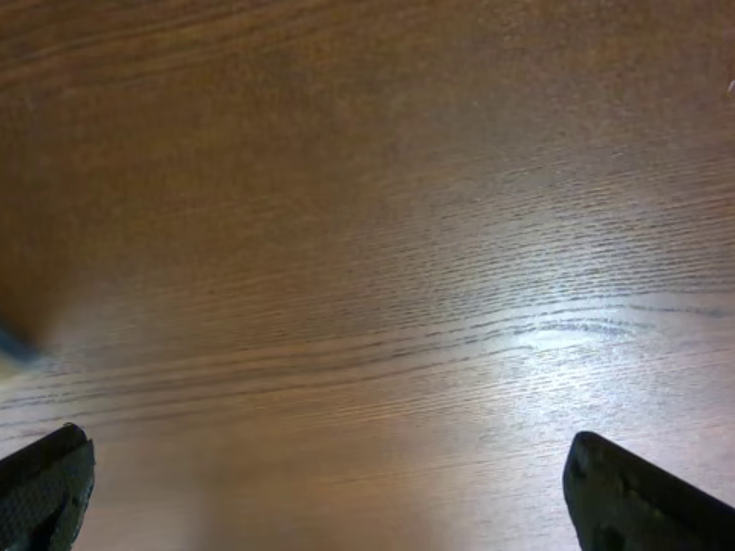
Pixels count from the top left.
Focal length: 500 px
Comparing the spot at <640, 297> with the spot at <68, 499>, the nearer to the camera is the spot at <68, 499>.
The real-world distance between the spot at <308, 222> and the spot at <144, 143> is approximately eight centimetres.
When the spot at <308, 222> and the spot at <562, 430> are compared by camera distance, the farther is the spot at <562, 430>.
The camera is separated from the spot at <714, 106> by twenty-two centimetres.
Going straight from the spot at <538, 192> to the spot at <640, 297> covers eight centimetres.
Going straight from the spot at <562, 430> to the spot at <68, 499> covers twenty-seven centimetres.
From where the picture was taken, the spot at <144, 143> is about twenty-one centimetres away.
